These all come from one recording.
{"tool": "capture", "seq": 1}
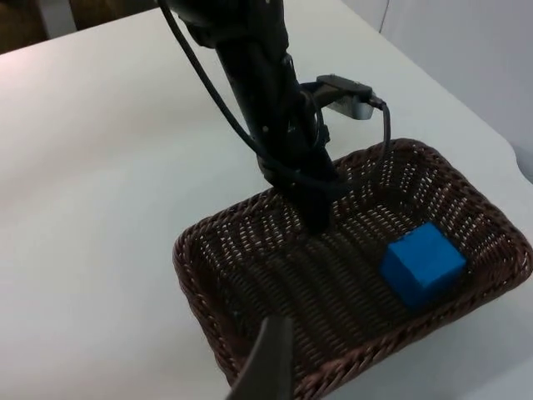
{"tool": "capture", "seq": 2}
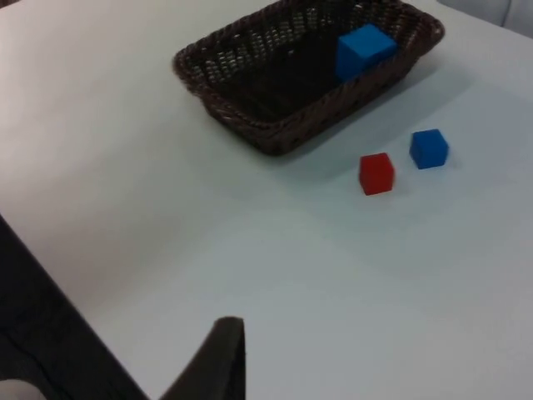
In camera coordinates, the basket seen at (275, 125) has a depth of 50.9 centimeters.
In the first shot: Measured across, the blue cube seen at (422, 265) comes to 7.2 centimeters.
